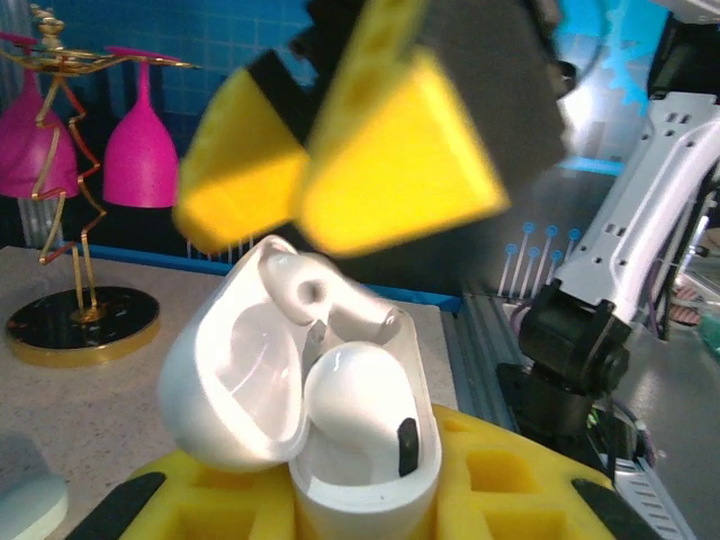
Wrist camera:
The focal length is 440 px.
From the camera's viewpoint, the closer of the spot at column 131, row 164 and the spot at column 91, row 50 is the spot at column 131, row 164.
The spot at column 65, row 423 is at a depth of 382 mm.
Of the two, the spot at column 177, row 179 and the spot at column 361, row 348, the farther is the spot at column 177, row 179.
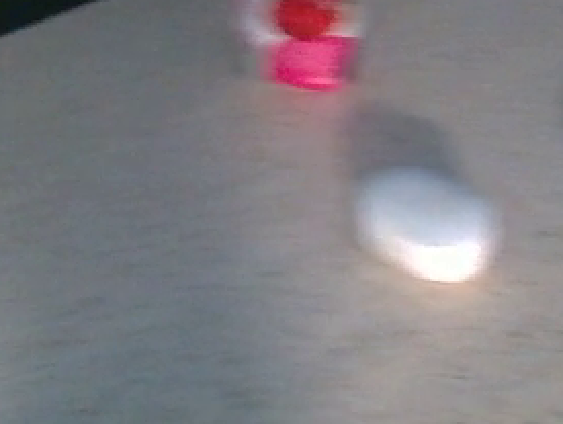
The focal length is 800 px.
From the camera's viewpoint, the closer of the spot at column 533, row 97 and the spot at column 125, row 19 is the spot at column 533, row 97.
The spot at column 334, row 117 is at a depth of 430 mm.
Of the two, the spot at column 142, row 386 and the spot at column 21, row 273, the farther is the spot at column 21, row 273.
